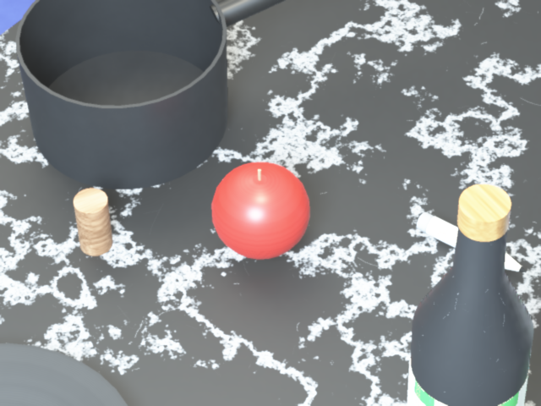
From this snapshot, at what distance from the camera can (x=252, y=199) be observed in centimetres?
138.5

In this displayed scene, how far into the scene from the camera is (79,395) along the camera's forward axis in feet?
4.354

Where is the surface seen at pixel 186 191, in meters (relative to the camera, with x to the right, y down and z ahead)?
(-0.068, -0.009, 1.483)

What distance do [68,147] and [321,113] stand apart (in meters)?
0.220

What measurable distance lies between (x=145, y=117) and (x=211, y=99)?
0.066 meters

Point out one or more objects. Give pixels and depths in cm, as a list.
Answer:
- bottle (472, 317): 110.4 cm
- cylinder (93, 222): 141.0 cm

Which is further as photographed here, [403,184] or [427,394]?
[403,184]

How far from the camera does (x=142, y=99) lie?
5.089 feet

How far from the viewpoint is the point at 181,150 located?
147.3cm

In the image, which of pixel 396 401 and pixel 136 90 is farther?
pixel 136 90

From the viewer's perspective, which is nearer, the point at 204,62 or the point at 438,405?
the point at 438,405

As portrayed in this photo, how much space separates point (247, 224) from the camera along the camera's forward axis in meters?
1.385

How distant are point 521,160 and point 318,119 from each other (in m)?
0.174

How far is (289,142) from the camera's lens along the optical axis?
151.9 cm

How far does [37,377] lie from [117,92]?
31.3 centimetres

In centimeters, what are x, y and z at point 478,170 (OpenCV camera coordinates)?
(16.9, -2.7, 149.3)

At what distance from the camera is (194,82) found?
4.699ft

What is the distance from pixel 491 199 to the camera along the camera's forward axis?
106.3 centimetres
